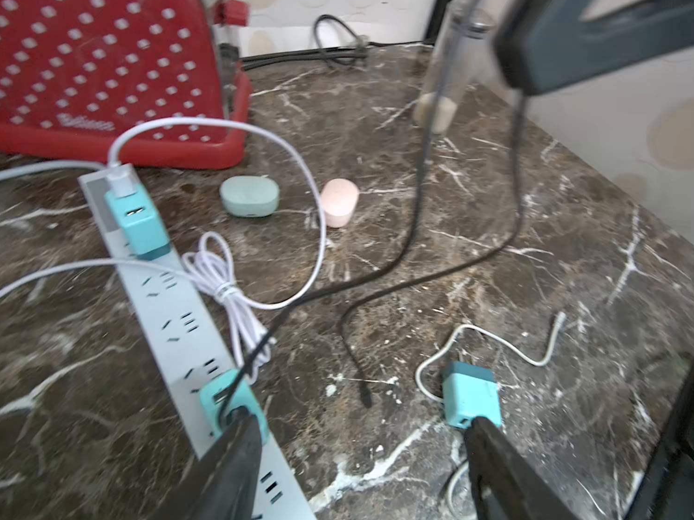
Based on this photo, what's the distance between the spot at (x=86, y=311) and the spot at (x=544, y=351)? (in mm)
436 millimetres
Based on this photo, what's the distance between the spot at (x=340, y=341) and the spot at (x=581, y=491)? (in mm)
238 millimetres
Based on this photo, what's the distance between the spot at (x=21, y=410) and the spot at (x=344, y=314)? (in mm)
243 millimetres
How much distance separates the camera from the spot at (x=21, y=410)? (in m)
0.228 metres
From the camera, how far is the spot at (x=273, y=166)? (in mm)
407 millimetres
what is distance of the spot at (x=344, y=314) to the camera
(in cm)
31.0 centimetres
